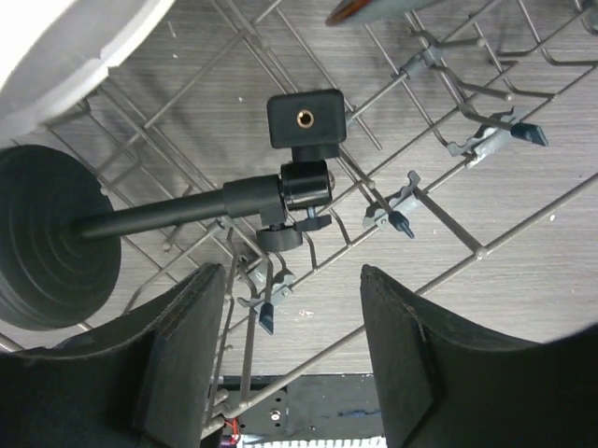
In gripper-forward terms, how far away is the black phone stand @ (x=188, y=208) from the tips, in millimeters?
The black phone stand @ (x=188, y=208): 61 millimeters.
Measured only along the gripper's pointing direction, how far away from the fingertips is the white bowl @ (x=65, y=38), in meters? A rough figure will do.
About 0.05 meters along the axis.
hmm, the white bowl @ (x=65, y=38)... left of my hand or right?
My answer: left.
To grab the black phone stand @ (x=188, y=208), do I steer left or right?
I'm going with left.
